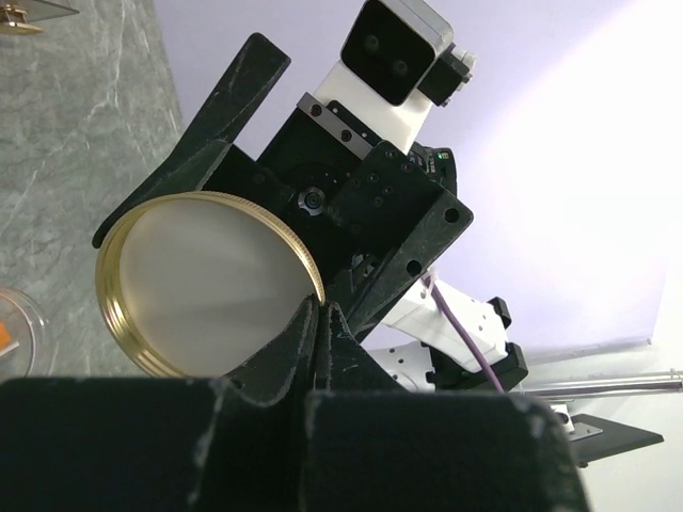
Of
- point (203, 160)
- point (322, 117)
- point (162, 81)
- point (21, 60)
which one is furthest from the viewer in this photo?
point (162, 81)

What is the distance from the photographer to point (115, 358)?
1.480 ft

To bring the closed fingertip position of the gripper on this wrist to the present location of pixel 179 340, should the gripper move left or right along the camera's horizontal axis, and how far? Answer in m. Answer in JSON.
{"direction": "left", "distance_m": 0.058}

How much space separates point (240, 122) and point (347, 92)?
63mm

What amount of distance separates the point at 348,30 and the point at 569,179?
44.0 cm

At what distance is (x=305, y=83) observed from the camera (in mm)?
676

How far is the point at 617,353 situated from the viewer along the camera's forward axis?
825mm

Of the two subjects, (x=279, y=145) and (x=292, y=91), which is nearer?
(x=279, y=145)

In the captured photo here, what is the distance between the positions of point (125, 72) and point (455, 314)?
1.637ft

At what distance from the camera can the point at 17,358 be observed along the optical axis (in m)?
0.333

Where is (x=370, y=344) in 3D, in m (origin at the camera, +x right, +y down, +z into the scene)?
(0.061, 0.170, 0.833)

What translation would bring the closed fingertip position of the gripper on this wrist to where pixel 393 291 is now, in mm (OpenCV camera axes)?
(30, -3, 38)

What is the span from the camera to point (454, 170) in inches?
10.93

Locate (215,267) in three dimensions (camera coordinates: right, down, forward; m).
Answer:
(-0.045, 0.003, 0.151)

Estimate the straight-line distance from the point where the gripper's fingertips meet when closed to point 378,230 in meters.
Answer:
0.081

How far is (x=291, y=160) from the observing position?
0.739ft

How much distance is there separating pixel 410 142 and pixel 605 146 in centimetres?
61.5

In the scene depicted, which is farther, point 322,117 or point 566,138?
point 566,138

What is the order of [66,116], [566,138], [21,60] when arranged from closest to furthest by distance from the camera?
[21,60]
[66,116]
[566,138]

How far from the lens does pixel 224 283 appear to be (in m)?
0.153

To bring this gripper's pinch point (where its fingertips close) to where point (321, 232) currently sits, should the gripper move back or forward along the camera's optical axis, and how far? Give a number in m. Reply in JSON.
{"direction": "forward", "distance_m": 0.083}

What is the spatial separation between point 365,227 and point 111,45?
478 millimetres

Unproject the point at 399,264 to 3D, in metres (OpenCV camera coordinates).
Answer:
(0.027, 0.002, 0.193)

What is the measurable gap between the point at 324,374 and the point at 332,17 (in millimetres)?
683

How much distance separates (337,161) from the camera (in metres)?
0.225

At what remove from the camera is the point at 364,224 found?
8.56 inches
